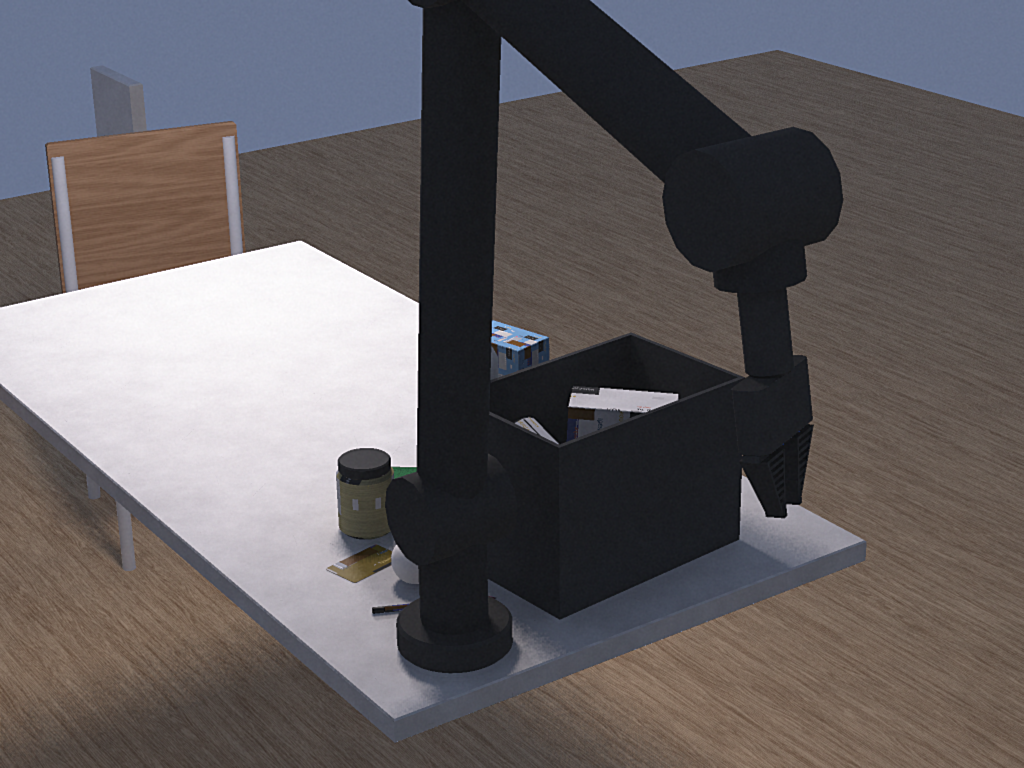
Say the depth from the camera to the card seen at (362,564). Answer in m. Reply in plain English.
The z-distance from the camera to the card seen at (362,564) is 2.37 m.
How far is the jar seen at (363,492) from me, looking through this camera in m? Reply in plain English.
From where the picture was taken, the jar seen at (363,492) is about 2.40 m away.
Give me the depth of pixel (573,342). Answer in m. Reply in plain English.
Along the camera's viewing axis, pixel (573,342) is 5.36 m out.
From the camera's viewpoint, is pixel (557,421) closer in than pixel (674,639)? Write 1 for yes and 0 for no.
1
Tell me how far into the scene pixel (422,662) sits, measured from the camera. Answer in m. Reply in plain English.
Looking through the camera, pixel (422,662) is about 2.14 m away.
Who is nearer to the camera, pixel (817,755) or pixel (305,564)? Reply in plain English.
Between pixel (817,755) and pixel (305,564), the one closer to the camera is pixel (305,564).
